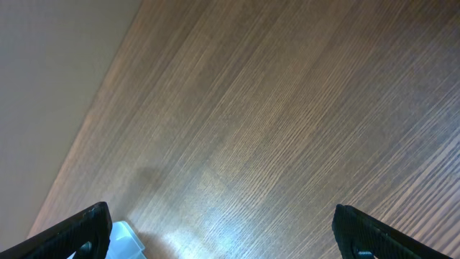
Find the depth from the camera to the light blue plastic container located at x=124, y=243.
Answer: 391 millimeters
